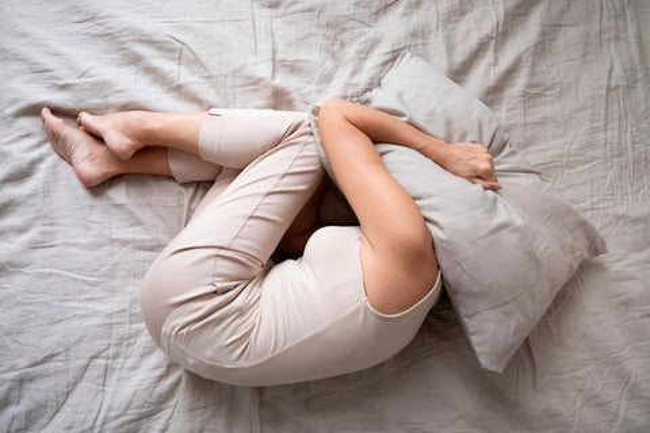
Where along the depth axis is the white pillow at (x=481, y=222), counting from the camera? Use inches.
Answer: About 42.5 inches
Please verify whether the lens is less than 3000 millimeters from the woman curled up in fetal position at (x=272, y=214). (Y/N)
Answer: Y
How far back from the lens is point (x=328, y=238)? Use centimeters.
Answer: About 113.6 centimeters
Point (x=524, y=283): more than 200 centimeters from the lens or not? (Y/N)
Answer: N
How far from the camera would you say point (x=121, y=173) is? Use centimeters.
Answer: About 136.5 centimeters
